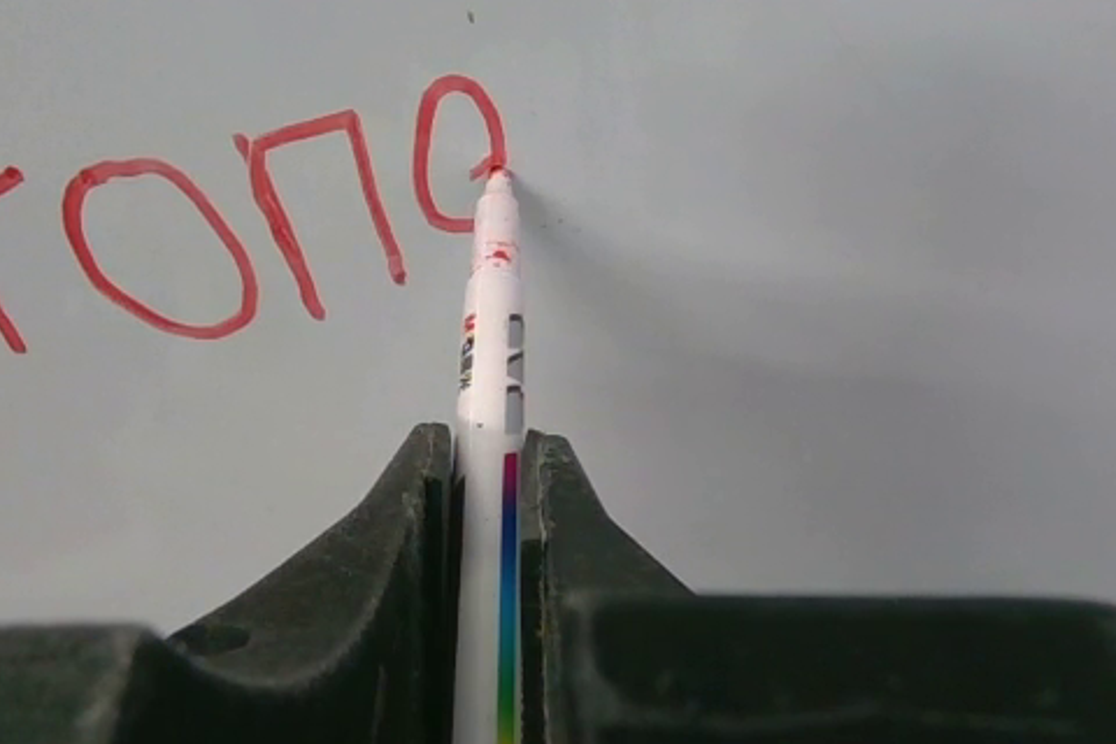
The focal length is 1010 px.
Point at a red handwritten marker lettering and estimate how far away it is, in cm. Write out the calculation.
Pixel: (119, 168)
Opposite edges: (91, 167), (224, 334)
Size in pixels = √((224 - 91)² + (334 - 167)²) = 213 px
True size ≈ 4.1 cm
Distance = focal length · true size / size in pixels = 1010 · 4.1 / 213 = 19.4 cm
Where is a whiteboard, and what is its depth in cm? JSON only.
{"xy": [961, 68], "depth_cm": 19.2}
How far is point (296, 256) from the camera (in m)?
0.195
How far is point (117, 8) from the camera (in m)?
0.162
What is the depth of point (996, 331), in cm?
23.7
